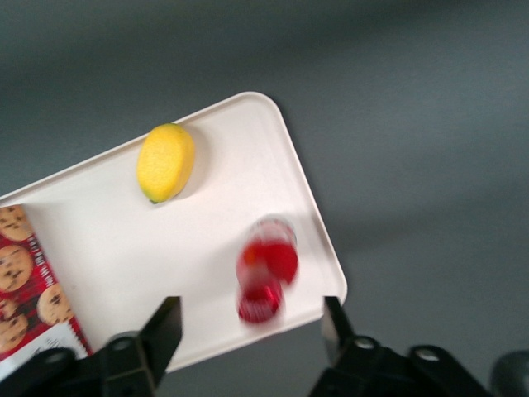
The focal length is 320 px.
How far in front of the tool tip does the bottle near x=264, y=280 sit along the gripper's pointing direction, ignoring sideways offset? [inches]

2.7

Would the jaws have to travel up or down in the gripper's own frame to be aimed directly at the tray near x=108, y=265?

down

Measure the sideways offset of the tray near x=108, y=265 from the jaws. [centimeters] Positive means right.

-17.7

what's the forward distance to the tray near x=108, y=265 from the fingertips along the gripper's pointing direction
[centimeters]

20.8

